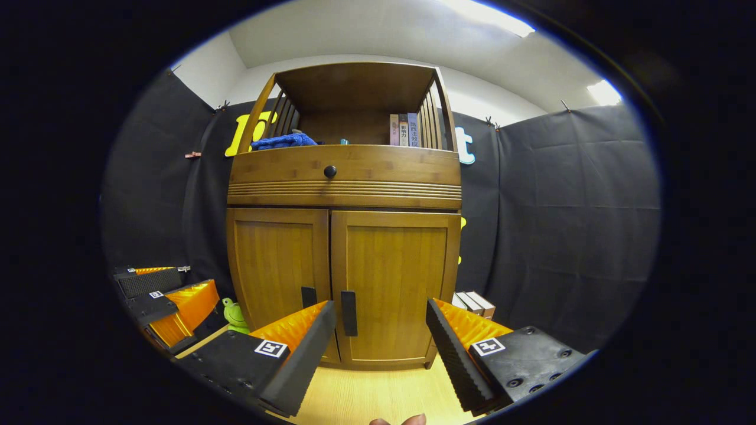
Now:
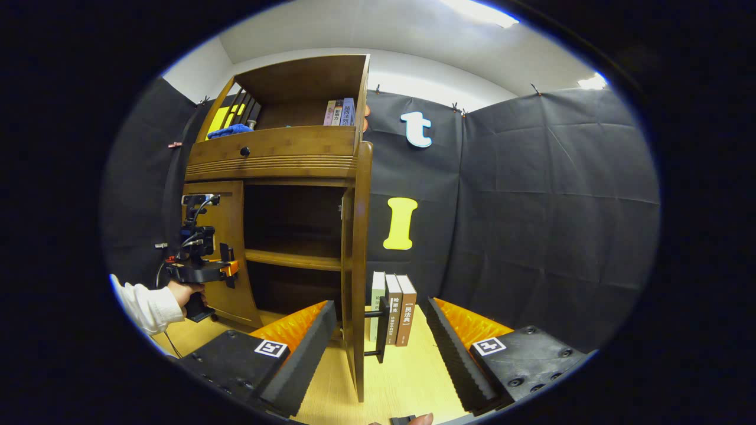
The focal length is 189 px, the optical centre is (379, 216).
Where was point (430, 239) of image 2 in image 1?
[476, 254]
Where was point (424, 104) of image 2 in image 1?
[462, 118]
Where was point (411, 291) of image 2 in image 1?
[489, 307]
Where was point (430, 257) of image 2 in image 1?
[476, 270]
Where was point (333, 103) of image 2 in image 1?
[396, 117]
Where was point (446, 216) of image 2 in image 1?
[489, 231]
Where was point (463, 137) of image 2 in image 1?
[500, 152]
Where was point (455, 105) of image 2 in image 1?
[489, 119]
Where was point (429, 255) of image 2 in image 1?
[475, 268]
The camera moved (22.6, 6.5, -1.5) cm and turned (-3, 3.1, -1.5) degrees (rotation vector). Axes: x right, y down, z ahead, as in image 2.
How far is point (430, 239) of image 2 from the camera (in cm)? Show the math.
Same point in image 1: (476, 254)
Lens distortion: too large to triangulate
Estimated depth ≈ 111.9 cm
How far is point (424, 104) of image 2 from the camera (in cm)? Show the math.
Same point in image 1: (462, 118)
Lens distortion: too large to triangulate
Estimated depth ≈ 106.7 cm
